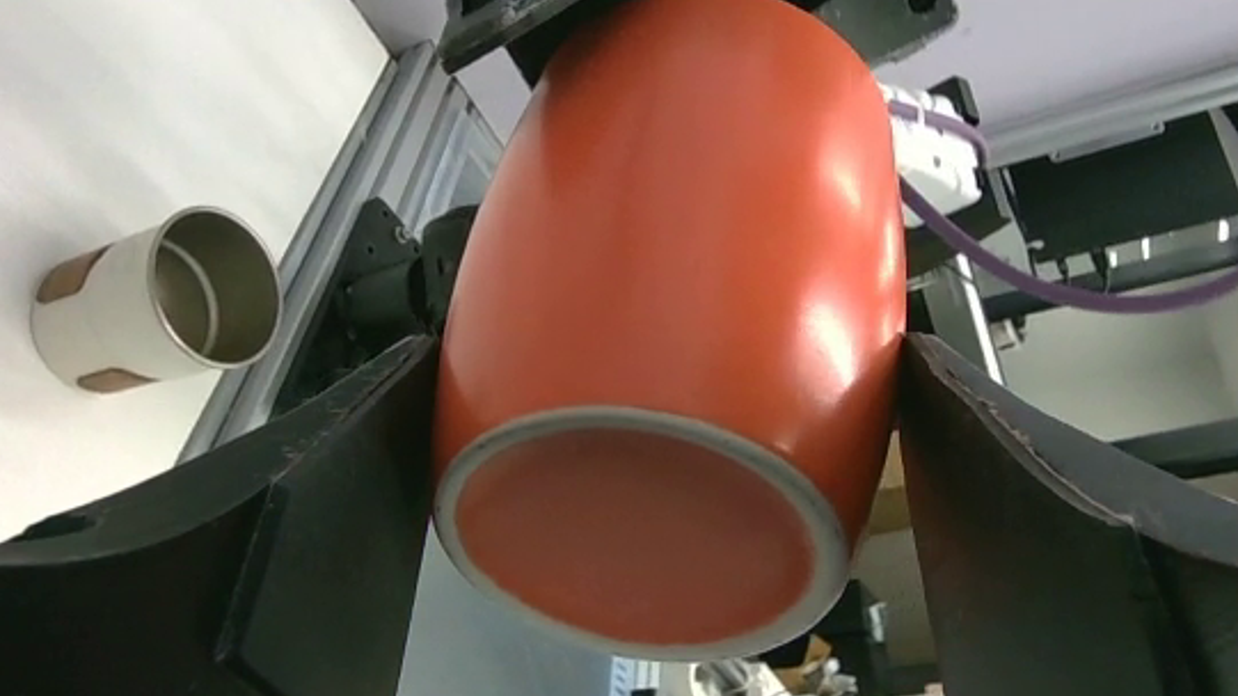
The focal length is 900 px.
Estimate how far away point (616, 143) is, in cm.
14.2
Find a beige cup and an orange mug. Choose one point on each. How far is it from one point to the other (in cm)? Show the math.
Beige cup: at (184, 298), depth ≈ 45.0 cm
Orange mug: at (678, 319), depth ≈ 11.9 cm
Offset in the image plane ≈ 24.5 cm
Depth offset = 45.0 - 11.9 = 33.1 cm
Distance = √(offset in the image plane² + depth offset²) = √(24.5² + 33.1²) = 41.2 cm
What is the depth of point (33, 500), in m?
0.39
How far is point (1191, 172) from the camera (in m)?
0.95
